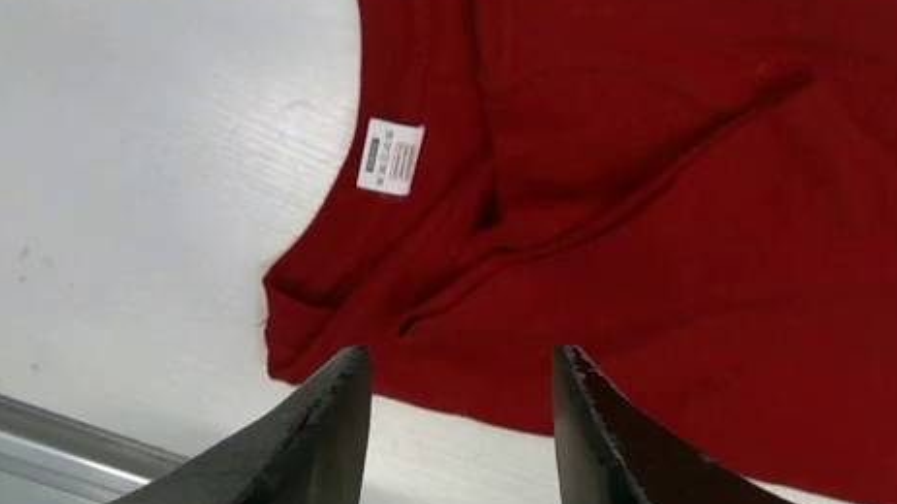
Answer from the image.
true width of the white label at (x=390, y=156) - 0.7 inches.
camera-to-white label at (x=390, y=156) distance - 10.5 inches.
